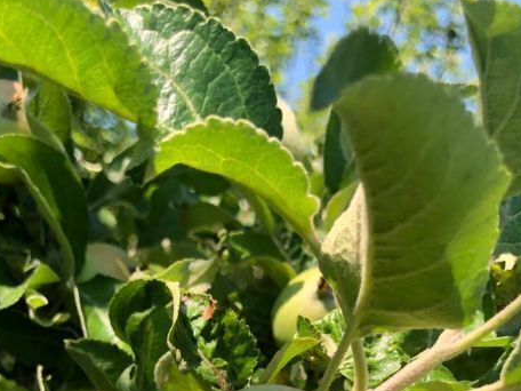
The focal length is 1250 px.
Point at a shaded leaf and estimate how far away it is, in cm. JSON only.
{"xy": [414, 206], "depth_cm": 26.2}
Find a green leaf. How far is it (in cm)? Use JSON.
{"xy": [33, 36], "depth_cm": 30.2}
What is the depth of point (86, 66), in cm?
30.9
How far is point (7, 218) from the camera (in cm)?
45.0
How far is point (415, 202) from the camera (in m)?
0.261
